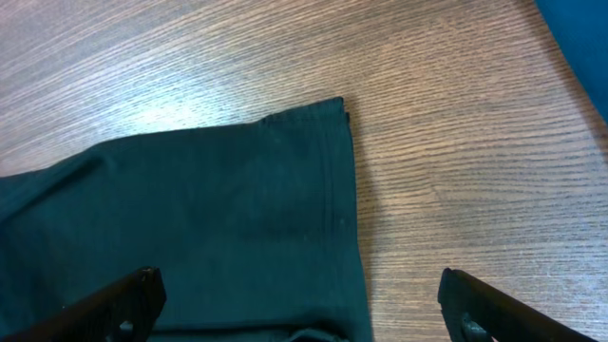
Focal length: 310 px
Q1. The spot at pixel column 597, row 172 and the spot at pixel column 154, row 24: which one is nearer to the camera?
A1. spot at pixel column 597, row 172

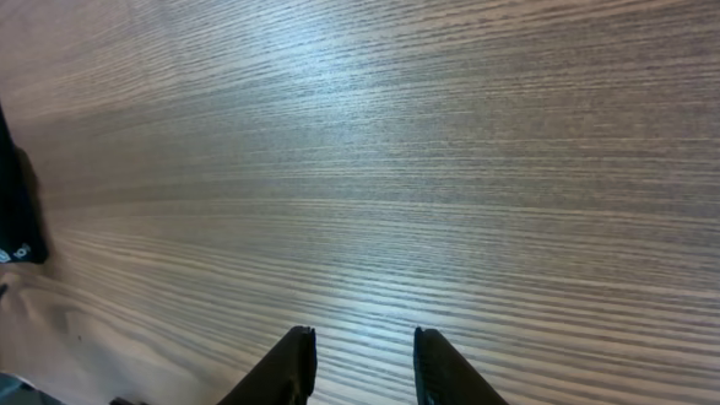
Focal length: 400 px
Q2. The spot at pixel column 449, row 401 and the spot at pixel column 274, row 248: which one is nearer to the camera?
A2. spot at pixel column 449, row 401

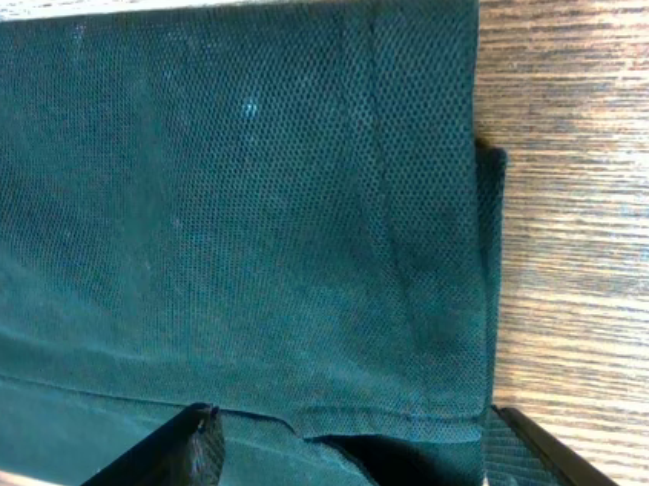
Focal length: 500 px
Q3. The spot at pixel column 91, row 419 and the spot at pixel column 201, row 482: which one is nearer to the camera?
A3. spot at pixel column 201, row 482

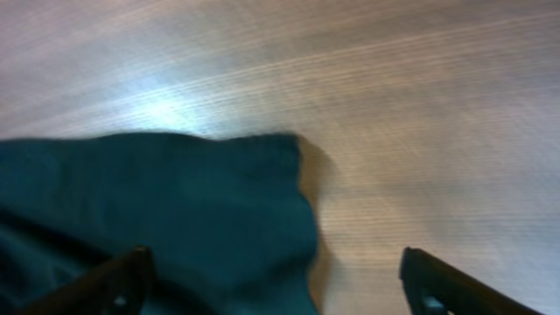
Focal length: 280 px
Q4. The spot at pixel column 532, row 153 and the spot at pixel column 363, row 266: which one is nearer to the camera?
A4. spot at pixel column 532, row 153

